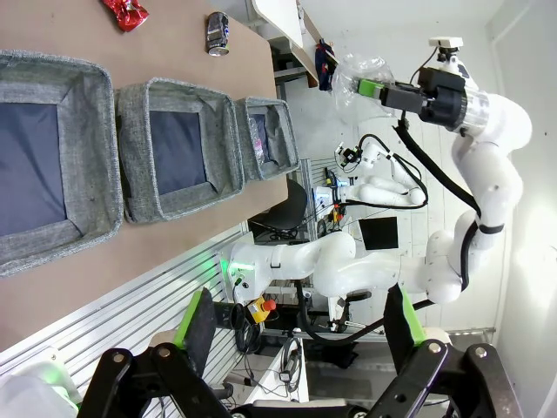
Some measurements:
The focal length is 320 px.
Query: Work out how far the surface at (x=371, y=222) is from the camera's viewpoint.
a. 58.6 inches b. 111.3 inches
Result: b. 111.3 inches
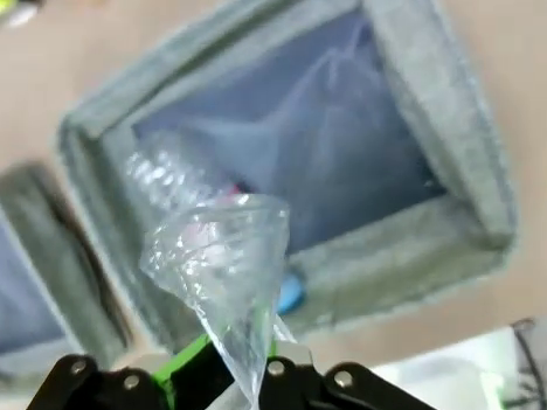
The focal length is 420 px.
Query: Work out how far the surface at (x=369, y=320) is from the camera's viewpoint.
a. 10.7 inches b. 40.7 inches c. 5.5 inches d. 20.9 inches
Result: a. 10.7 inches
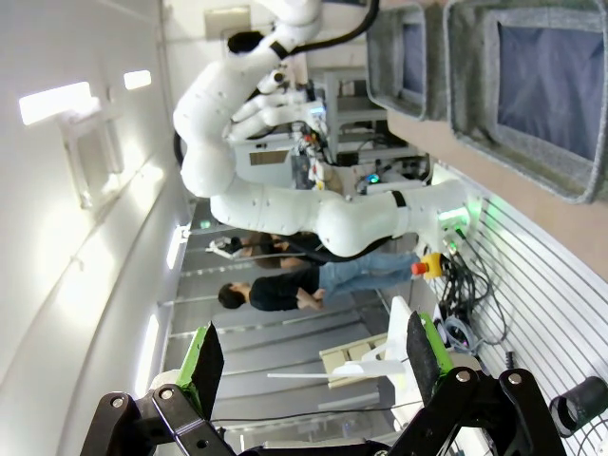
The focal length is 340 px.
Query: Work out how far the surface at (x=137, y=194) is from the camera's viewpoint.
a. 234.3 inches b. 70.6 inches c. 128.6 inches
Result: c. 128.6 inches
